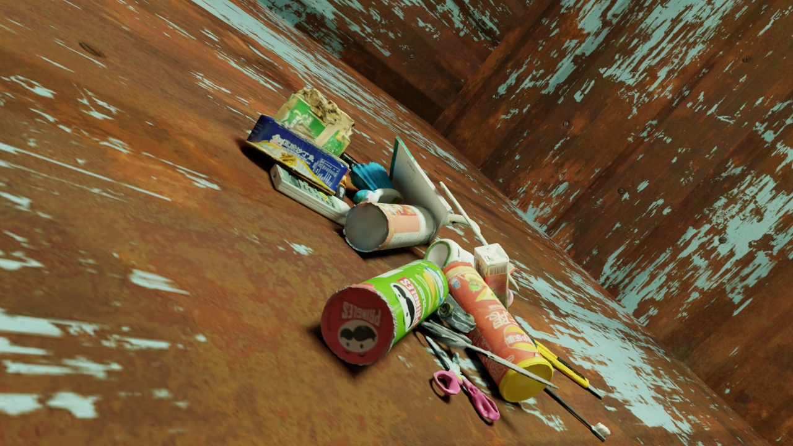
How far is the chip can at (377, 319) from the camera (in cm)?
61.3
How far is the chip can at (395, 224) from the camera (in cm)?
86.0
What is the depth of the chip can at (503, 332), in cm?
77.4
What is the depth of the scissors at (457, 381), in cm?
64.8
